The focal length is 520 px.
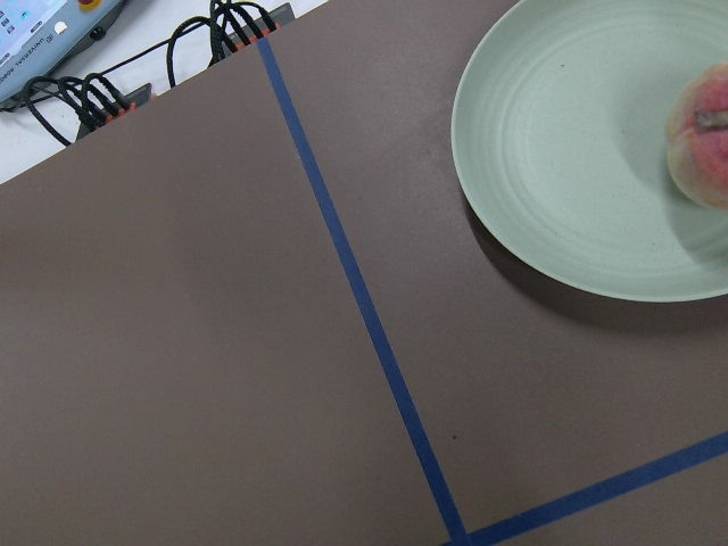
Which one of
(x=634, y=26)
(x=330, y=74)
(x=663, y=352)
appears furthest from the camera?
(x=330, y=74)

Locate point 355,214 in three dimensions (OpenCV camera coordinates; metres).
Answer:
(-0.006, -0.041, 0.377)

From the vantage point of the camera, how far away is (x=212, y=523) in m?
0.350

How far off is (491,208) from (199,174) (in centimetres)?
23.3

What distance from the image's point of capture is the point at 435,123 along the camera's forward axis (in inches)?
14.91

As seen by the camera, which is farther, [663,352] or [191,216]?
[191,216]

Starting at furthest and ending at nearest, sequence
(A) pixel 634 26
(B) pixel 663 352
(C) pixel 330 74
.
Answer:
(C) pixel 330 74, (A) pixel 634 26, (B) pixel 663 352

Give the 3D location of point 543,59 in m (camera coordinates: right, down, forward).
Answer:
(0.122, -0.144, 0.358)

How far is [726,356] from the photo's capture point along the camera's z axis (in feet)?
0.975

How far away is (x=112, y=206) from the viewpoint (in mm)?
435

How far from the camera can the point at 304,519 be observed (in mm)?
335

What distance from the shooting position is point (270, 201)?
398mm

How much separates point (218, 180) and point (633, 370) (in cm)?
32.0

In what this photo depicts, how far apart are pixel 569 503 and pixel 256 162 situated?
31.7cm

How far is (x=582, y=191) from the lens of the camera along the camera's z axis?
335 millimetres

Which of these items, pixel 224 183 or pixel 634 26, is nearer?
pixel 634 26

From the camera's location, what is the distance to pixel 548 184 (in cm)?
34.1

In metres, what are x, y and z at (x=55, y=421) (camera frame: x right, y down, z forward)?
(-0.236, 0.115, 0.400)

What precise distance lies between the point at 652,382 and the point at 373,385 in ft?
0.545

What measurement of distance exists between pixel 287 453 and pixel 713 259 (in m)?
0.285

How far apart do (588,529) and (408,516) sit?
10.2 cm

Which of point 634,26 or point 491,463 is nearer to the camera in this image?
point 491,463

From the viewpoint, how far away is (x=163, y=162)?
0.433m
